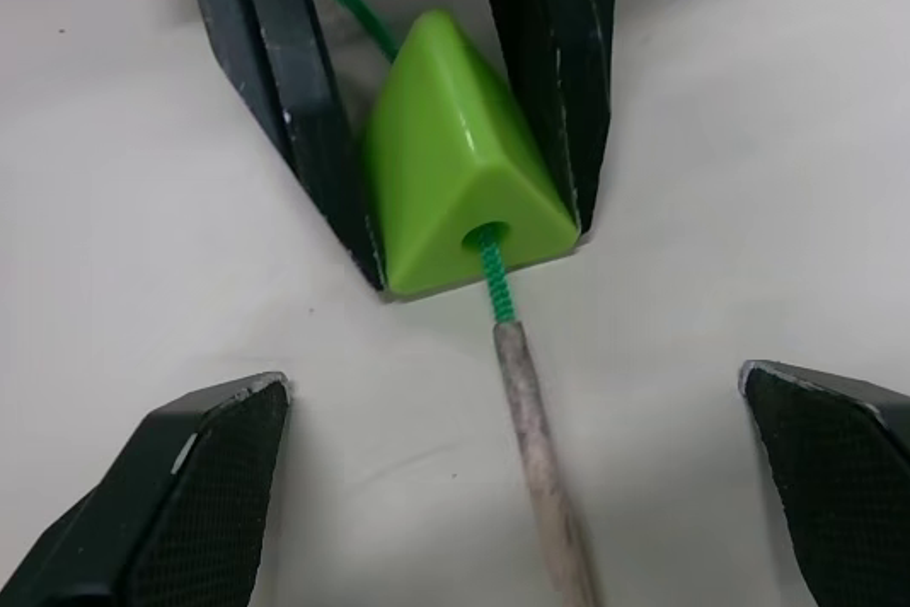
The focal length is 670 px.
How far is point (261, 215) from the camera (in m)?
0.112
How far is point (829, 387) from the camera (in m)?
0.080
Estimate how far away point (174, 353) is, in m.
0.104
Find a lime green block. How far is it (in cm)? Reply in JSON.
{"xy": [450, 157], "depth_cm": 8.9}
